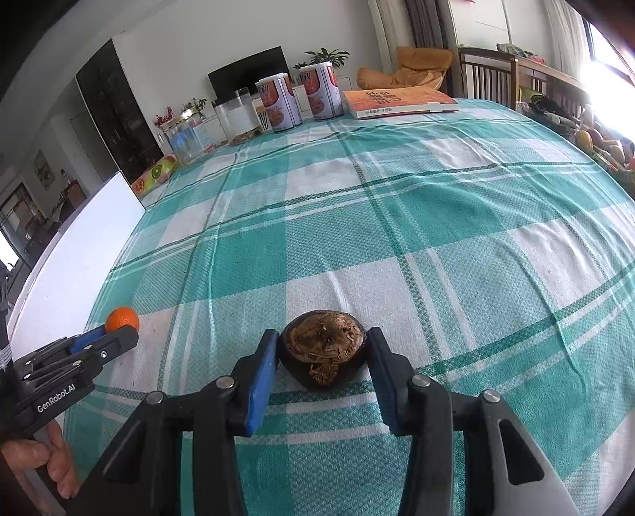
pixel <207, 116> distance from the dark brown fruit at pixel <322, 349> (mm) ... 3171
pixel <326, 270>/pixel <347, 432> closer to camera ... pixel <347, 432>
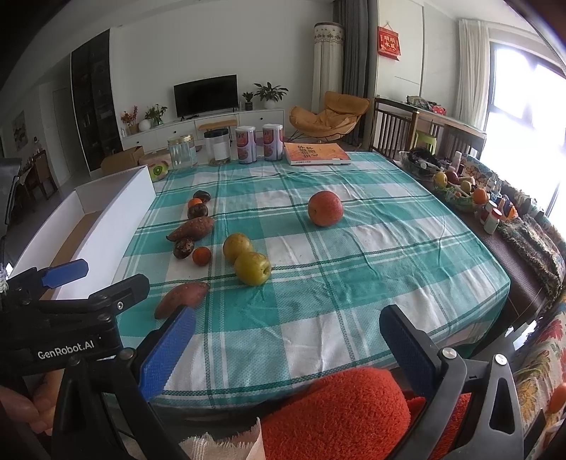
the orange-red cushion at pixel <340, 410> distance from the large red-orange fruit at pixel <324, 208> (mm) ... 325
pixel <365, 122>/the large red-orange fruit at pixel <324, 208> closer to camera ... large red-orange fruit at pixel <324, 208>
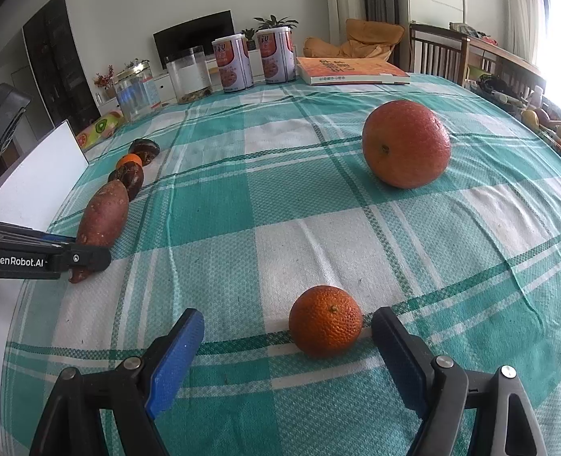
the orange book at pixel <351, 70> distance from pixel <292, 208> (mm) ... 379
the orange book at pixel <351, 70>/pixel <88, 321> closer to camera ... pixel <88, 321>
